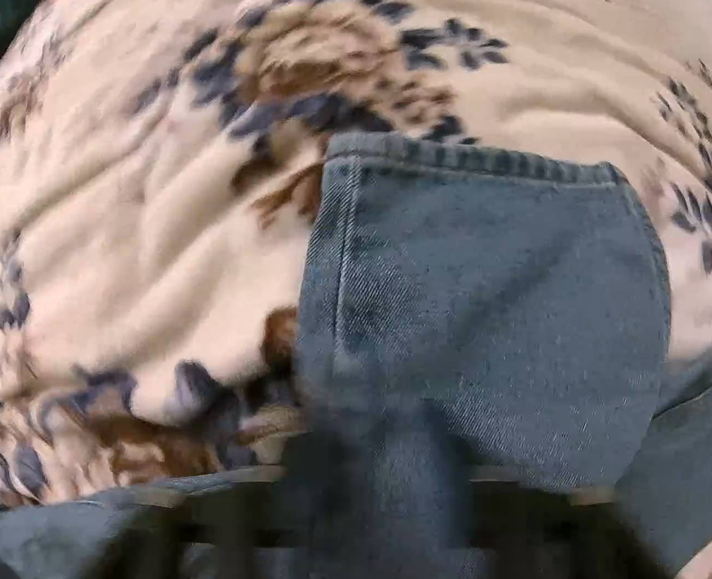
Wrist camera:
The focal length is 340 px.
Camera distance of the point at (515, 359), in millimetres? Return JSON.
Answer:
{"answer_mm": 100}
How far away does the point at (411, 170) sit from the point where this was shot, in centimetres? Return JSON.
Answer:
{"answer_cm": 12.2}
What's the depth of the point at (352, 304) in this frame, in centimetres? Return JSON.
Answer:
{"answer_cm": 10.8}
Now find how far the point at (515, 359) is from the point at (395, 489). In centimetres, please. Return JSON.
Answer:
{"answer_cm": 5.6}
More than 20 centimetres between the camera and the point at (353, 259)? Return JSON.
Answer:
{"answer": false}
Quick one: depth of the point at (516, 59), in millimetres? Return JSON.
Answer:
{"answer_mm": 177}
